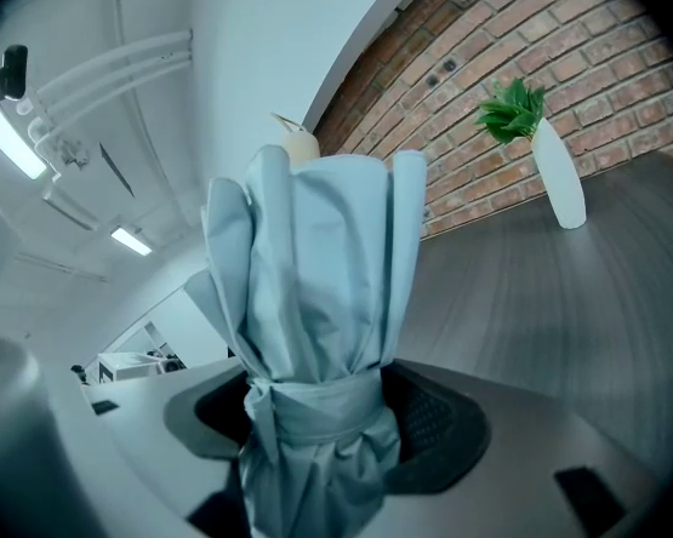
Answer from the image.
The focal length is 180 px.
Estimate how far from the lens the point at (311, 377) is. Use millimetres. ~64 mm
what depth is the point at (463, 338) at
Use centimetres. ~25.2 cm
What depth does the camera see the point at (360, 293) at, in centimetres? ~7.0 cm
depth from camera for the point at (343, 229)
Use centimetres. ~6.9 cm
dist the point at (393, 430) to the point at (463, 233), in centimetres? ~66.1 cm
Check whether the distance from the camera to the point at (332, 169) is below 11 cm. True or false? true
